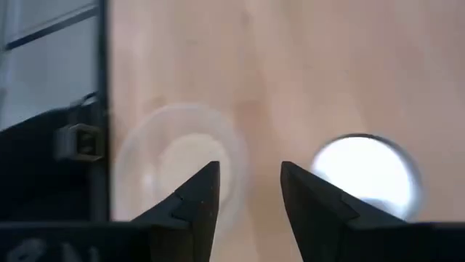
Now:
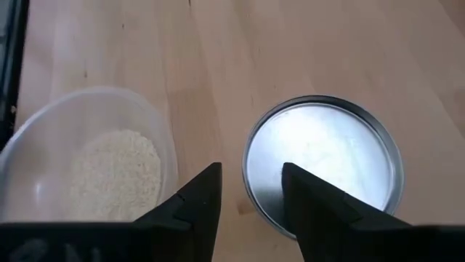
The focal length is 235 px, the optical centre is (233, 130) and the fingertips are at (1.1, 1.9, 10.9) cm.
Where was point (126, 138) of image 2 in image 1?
[201, 142]
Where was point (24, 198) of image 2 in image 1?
[135, 186]
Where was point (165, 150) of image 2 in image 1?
[233, 152]
